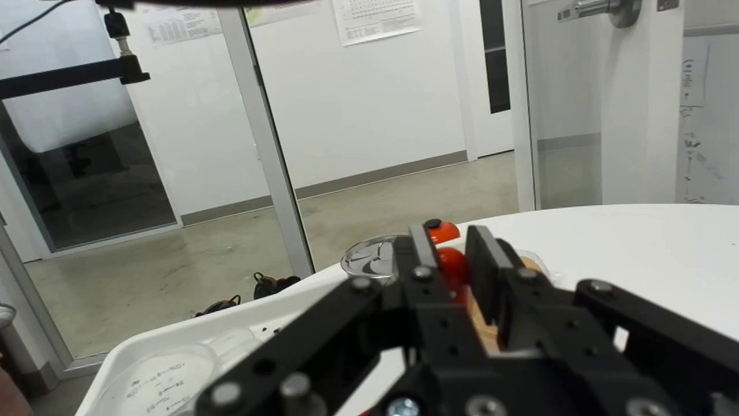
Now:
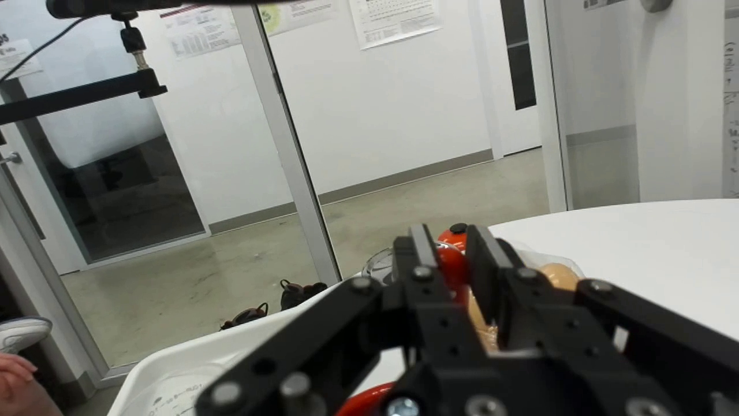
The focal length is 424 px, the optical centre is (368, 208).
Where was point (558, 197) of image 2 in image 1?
[528, 200]
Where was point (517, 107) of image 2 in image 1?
[492, 111]
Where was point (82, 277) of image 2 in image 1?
[45, 265]
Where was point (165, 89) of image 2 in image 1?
[148, 76]
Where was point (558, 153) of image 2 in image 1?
[528, 157]
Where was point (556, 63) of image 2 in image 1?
[530, 70]
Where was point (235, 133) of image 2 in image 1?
[212, 123]
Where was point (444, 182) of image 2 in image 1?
[419, 182]
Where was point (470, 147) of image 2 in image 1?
[446, 147]
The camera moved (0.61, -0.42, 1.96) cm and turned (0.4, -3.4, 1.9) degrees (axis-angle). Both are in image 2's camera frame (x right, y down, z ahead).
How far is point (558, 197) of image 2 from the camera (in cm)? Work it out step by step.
Same point in image 1: (528, 200)
Lens distortion: small
Without the rotation = (528, 200) rotated by (-0.4, 3.4, -1.9) degrees = (557, 197)
Parallax in x = 557 - 558 = -1 px, too small to triangulate
Depth: about 135.2 cm
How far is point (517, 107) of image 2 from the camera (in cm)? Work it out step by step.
Same point in image 1: (492, 111)
Lens distortion: small
Without the rotation = (492, 111) rotated by (-0.4, 3.4, -1.9) degrees = (516, 108)
Parallax in x = 516 - 517 = -1 px, too small to triangulate
Depth: about 272.1 cm
